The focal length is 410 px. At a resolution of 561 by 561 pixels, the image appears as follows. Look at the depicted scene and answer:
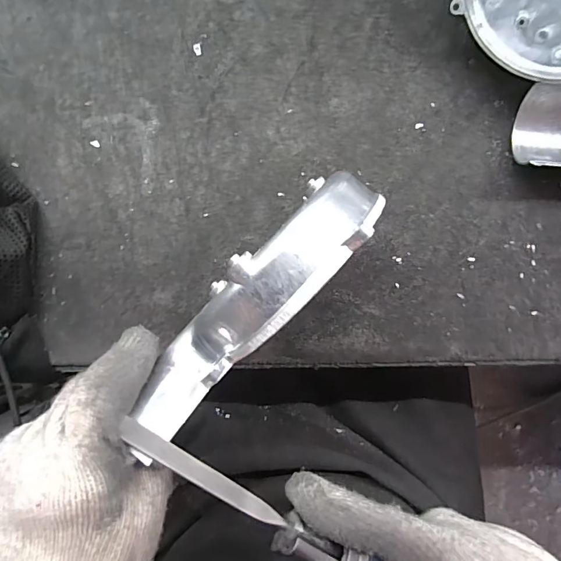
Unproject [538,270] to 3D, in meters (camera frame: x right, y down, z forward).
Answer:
(0.203, -0.008, 0.321)

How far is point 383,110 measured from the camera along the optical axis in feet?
1.08

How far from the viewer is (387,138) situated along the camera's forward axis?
32.8 centimetres

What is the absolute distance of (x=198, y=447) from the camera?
0.38 meters

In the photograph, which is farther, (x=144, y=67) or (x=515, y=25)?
(x=144, y=67)

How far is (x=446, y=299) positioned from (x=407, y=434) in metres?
0.17

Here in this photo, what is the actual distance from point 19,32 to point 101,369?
322mm

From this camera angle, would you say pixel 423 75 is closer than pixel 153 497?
No

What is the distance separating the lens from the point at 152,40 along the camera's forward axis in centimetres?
33.9

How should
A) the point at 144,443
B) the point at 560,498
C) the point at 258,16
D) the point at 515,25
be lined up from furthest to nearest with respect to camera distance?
the point at 560,498, the point at 258,16, the point at 515,25, the point at 144,443

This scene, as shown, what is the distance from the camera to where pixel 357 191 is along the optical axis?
0.20 m

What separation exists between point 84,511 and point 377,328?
22.8 cm

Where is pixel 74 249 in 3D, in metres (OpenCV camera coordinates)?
(-0.169, -0.025, 0.335)

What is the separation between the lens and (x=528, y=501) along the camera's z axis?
101.5 centimetres

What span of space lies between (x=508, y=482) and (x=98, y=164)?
117.1 centimetres

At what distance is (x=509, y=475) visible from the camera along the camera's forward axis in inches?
40.52

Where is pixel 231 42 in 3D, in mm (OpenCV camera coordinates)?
(-40, -196, 337)

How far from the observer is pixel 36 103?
13.36 inches

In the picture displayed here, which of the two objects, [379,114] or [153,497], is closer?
[153,497]

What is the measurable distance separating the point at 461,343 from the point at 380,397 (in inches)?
6.34

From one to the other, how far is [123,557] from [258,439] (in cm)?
20.8

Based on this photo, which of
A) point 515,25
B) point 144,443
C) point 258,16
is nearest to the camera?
point 144,443

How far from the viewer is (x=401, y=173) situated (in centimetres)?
32.8
